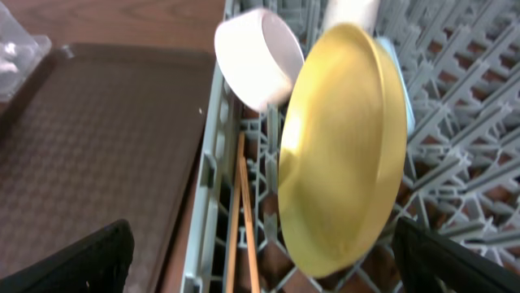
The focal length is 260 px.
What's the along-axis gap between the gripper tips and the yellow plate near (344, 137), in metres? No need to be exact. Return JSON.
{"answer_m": 0.13}
